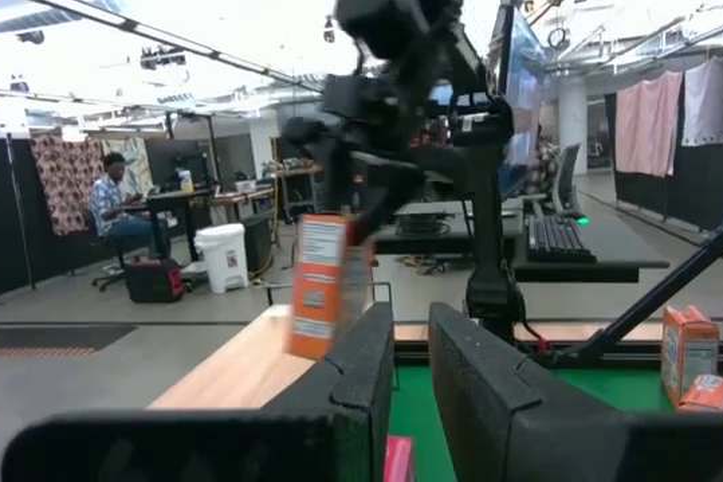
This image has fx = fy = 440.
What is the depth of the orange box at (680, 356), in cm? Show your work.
Real size ≈ 6.8 cm
Opposite edges: (661, 356), (716, 356)
Size in pixels = 716 − 661 = 55 px
Depth = focal length × real size / size in pixels = 440 × 6.8 / 55 = 54.4 cm
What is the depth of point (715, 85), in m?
3.785
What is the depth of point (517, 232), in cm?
121.1
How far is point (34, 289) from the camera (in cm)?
472.4
